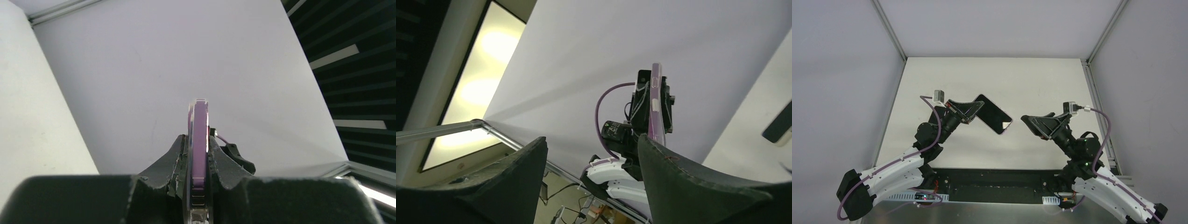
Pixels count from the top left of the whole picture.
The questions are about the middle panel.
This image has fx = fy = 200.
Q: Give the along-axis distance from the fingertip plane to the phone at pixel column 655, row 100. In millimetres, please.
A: Around 62 mm
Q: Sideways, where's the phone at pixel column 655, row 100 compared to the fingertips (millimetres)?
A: Right: 65 mm
